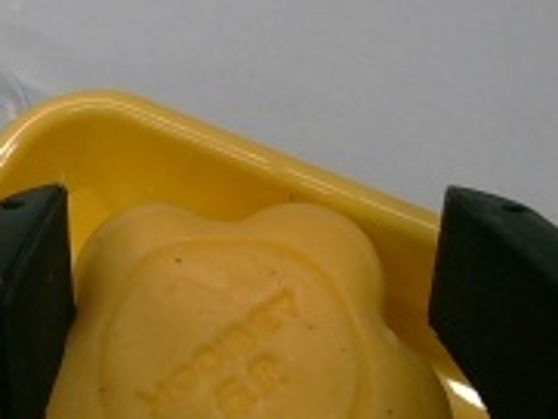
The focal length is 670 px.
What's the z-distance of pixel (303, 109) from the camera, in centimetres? ~17 cm
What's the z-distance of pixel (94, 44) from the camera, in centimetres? ~18 cm
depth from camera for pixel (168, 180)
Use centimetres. ~13 cm
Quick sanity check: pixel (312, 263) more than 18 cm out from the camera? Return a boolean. false
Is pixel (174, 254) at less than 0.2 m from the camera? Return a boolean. true
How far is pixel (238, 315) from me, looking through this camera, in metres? ~0.10 m
